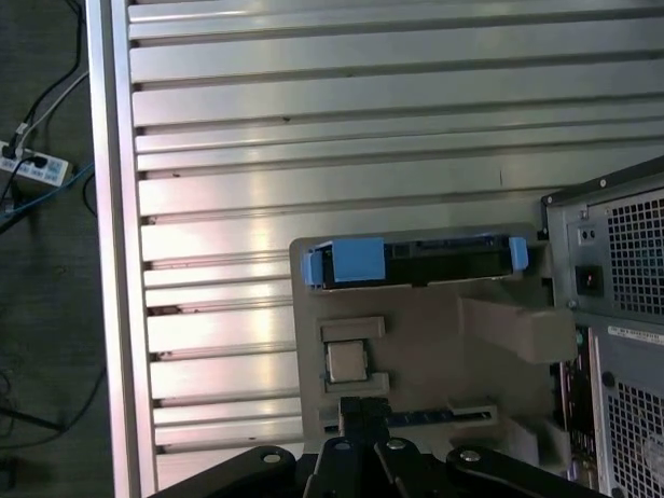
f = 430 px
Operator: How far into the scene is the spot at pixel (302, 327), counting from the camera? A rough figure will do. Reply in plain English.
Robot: I'd estimate 14 in.
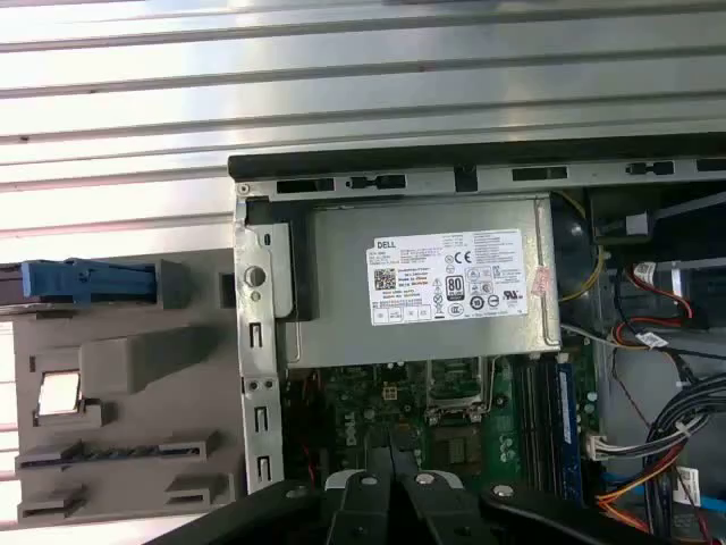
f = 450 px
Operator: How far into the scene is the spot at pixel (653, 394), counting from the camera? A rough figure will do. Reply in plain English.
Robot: I'd estimate 15 in.
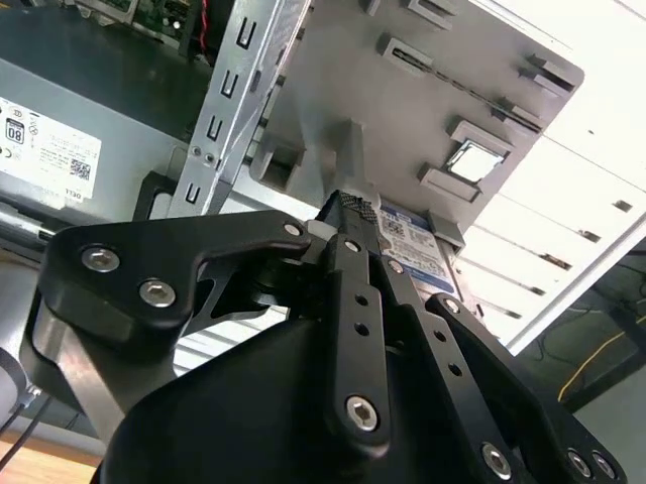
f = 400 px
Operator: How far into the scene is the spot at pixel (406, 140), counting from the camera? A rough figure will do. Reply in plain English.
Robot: I'd estimate 14 in.
